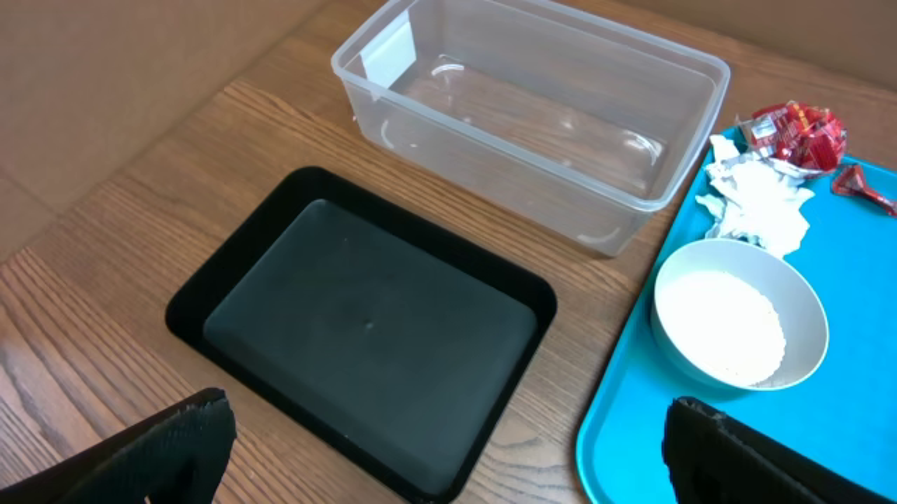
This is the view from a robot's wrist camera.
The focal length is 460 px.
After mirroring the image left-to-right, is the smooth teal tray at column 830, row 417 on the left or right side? Left
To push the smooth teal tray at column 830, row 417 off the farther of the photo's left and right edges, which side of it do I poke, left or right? Right
